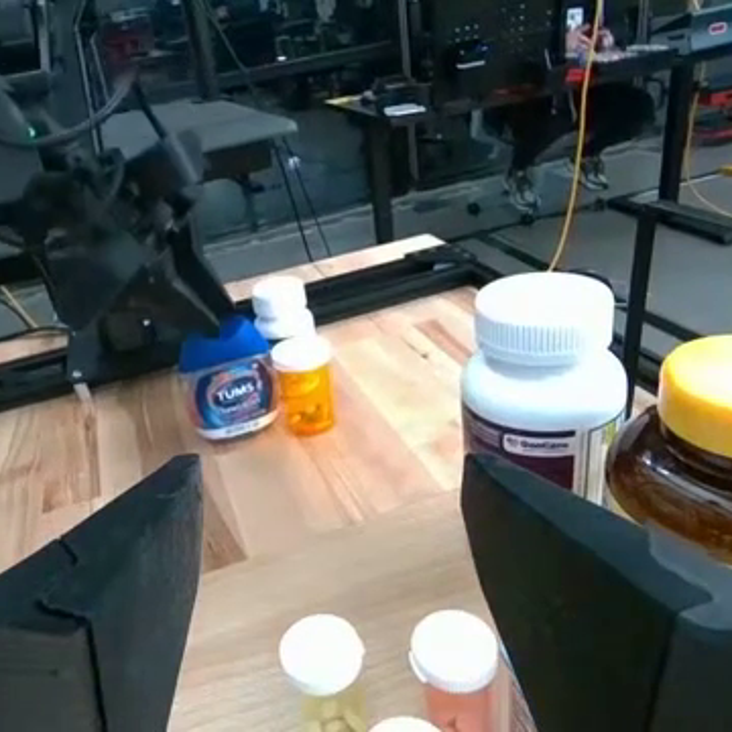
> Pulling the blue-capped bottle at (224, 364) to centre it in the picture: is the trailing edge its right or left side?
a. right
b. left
b
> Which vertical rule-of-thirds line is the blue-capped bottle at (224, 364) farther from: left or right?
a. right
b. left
a
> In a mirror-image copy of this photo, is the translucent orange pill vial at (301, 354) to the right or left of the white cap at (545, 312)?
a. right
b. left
a
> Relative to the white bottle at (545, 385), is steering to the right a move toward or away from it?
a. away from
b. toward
b
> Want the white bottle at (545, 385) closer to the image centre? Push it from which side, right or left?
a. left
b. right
b
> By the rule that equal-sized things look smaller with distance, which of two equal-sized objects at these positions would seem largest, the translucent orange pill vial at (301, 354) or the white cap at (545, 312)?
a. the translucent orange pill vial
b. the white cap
b
